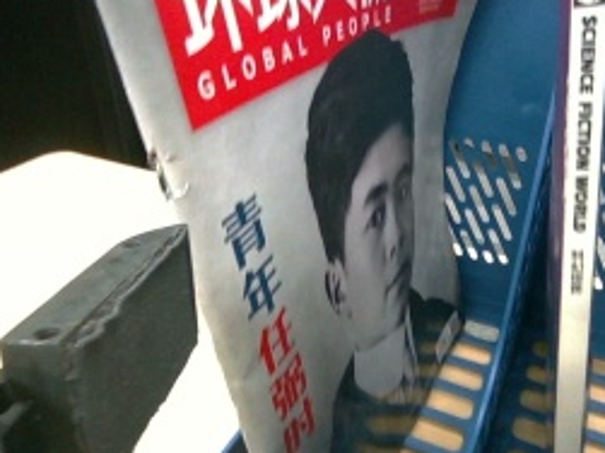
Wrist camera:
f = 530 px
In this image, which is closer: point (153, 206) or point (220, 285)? Looks like point (220, 285).
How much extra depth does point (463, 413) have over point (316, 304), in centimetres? Something like 11.6 centimeters.
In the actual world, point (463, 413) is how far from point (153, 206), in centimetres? They're about 36.8 centimeters apart.
